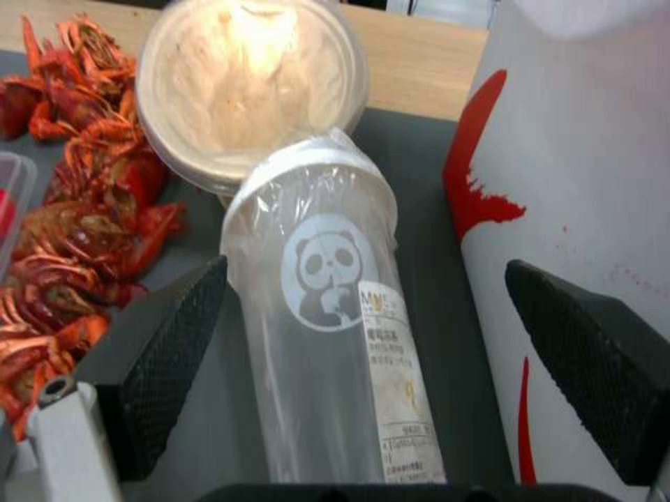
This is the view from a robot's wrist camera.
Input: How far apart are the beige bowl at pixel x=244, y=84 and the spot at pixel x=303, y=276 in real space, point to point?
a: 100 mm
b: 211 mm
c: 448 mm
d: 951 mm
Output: b: 211 mm
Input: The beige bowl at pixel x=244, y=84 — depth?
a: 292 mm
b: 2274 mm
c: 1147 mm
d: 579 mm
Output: a: 292 mm
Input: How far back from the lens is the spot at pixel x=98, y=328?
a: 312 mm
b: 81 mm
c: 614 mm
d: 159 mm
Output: d: 159 mm
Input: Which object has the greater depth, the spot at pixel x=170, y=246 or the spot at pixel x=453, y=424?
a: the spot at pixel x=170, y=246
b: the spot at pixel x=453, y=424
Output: a: the spot at pixel x=170, y=246
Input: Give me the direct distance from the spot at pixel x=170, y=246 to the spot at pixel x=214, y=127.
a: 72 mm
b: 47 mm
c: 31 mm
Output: a: 72 mm
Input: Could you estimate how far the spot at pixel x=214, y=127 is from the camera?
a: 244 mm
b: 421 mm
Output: a: 244 mm
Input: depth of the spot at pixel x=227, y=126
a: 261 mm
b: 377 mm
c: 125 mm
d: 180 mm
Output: a: 261 mm
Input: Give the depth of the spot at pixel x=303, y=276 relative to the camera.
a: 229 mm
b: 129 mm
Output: b: 129 mm
